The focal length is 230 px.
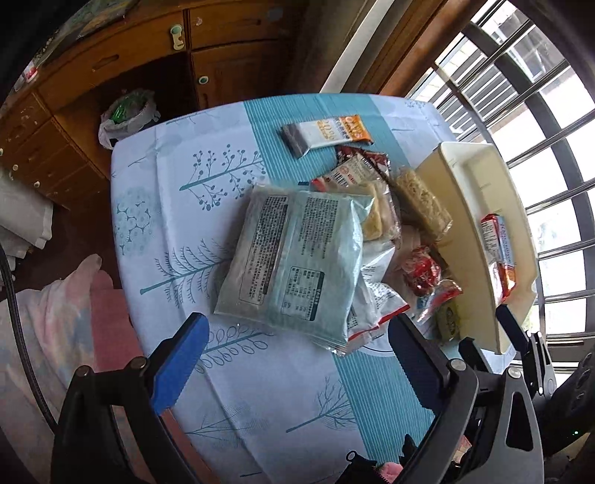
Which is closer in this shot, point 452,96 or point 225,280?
point 225,280

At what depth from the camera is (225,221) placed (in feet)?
0.809

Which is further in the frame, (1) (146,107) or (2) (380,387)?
(1) (146,107)

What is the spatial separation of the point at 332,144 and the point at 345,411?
344mm

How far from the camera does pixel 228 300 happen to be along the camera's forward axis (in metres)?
0.213

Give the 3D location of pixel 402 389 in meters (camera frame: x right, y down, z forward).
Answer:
(0.149, 0.191, 0.253)

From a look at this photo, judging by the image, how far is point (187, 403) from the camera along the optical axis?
0.648 ft

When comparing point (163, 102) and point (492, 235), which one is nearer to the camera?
point (492, 235)

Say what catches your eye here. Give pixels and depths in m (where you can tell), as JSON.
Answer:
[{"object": "white bin", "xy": [457, 209], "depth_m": 0.237}, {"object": "orange biscuit pack", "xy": [498, 253]}, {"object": "lined bin", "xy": [128, 115], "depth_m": 0.664}, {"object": "red candy bag", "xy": [422, 270], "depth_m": 0.224}, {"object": "large pale blue packet", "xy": [294, 257], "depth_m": 0.206}, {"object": "orange-and-white bar", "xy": [327, 134], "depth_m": 0.276}]

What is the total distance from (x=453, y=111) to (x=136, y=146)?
0.718 metres

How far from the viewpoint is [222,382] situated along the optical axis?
21.2 centimetres

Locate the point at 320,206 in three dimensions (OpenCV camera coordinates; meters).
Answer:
(0.023, -0.043, 0.210)

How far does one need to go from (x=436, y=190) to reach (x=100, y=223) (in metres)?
1.219

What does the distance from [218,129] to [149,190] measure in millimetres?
121

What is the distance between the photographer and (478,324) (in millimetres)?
242

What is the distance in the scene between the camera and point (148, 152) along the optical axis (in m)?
0.239

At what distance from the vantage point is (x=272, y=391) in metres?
0.222

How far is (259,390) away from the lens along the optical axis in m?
0.219
